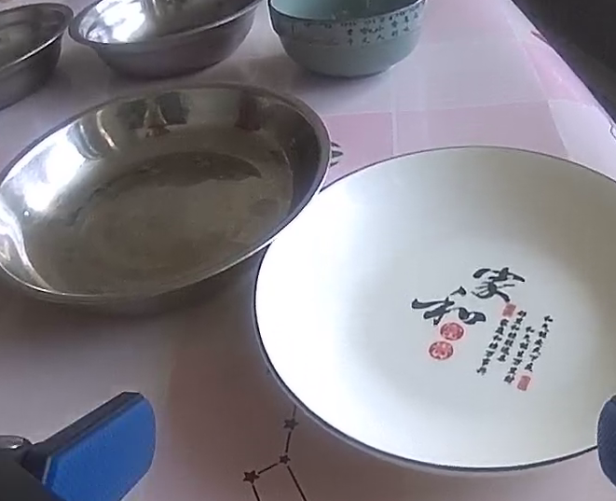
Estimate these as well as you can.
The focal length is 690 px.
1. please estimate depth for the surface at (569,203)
~31.5 centimeters.
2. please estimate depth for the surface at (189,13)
~57.3 centimeters.
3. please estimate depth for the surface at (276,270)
~29.6 centimeters.
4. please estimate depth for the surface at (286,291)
~29.1 centimeters.
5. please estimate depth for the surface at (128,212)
~39.5 centimeters.
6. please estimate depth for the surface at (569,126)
~40.9 centimeters.
